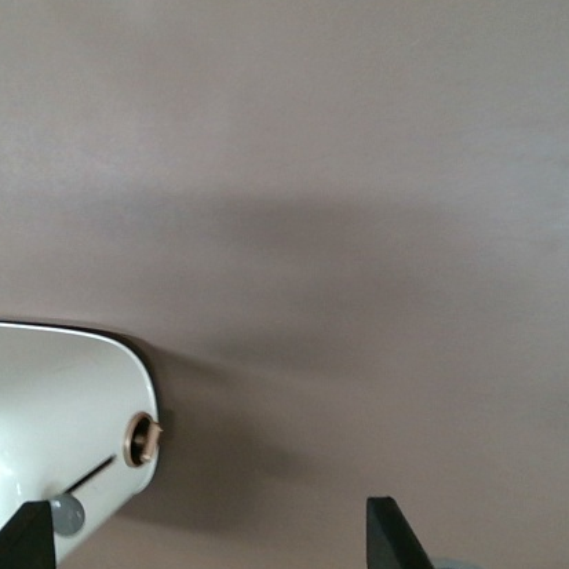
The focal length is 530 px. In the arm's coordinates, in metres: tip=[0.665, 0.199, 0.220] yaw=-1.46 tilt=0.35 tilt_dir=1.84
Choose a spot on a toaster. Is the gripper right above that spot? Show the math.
Toaster: at (10, 396)
Where the gripper would land: (347, 333)
Gap right in the picture ≈ -0.169 m
Gap up in the picture ≈ -0.018 m
Picture right, in the arm's axes = (cos(yaw), sin(yaw)) = (cos(-1.46), sin(-1.46)) = (0.111, -0.994)
Picture up, in the arm's axes = (-sin(yaw), cos(yaw)) = (0.994, 0.111)
Move = gap right · picture right + gap up · picture up = -0.169 · (0.111, -0.994) + (-0.018) · (0.994, 0.111) = (-0.037, 0.166) m
New position = tip + move = (0.665, 0.199) + (-0.037, 0.166) = (0.628, 0.365) m
Distance to move = √((-0.037)² + 0.166²) = 0.170 m
Lined up (within 0.02 m)? 0.170 ≥ 0.02, so no
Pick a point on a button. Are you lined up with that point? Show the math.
Button: at (68, 515)
Where the gripper would land: (347, 333)
Gap right in the picture ≈ -0.123 m
Gap up in the picture ≈ -0.077 m
Picture right, in the arm's axes = (cos(yaw), sin(yaw)) = (cos(-1.46), sin(-1.46)) = (0.111, -0.994)
Picture up, in the arm's axes = (-sin(yaw), cos(yaw)) = (0.994, 0.111)
Move = gap right · picture right + gap up · picture up = -0.123 · (0.111, -0.994) + (-0.077) · (0.994, 0.111) = (-0.090, 0.114) m
New position = tip + move = (0.665, 0.199) + (-0.090, 0.114) = (0.575, 0.313) m
Distance to move = √((-0.090)² + 0.114²) = 0.145 m
Lined up (within 0.02 m)? 0.145 ≥ 0.02, so no
